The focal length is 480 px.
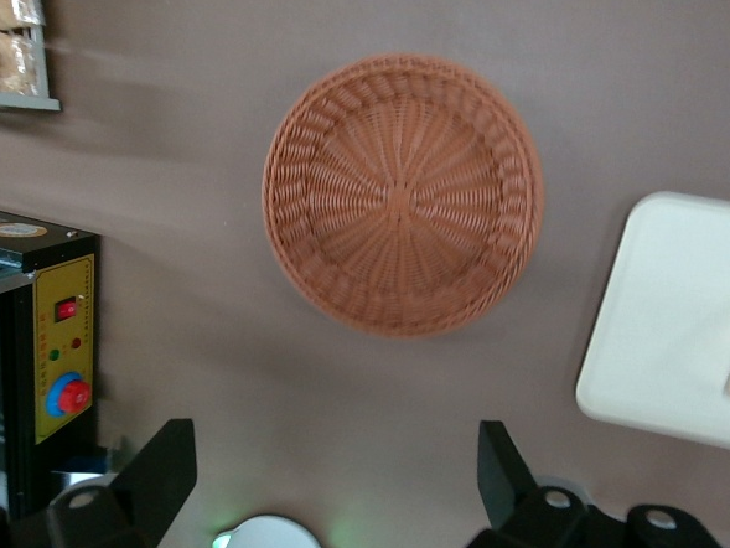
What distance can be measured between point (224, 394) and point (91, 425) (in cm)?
22.2

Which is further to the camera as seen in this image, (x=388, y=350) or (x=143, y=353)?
(x=143, y=353)

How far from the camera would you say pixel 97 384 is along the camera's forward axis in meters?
0.703

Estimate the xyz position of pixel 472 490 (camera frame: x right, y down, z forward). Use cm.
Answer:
(14.3, 28.8, 63.4)

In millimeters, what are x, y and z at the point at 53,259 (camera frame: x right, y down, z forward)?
(-360, -17, 562)

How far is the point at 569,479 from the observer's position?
60.3 centimetres

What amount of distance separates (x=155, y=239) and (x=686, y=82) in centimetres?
62.7

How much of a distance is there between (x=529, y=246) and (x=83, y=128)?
1.810ft

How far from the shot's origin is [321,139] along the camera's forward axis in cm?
53.0

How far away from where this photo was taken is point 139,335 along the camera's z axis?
2.189 feet

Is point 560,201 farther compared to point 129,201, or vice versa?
point 129,201

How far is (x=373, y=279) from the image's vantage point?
56.6 centimetres

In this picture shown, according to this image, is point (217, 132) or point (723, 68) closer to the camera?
point (723, 68)

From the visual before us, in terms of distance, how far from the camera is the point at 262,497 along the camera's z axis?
0.703 meters

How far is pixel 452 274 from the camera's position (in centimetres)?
54.6

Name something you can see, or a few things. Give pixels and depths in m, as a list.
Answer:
- black control box (39, 353): 0.571 m
- basket (400, 195): 0.536 m

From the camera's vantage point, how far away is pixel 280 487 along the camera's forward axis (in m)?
0.692

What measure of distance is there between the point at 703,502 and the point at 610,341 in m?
0.243
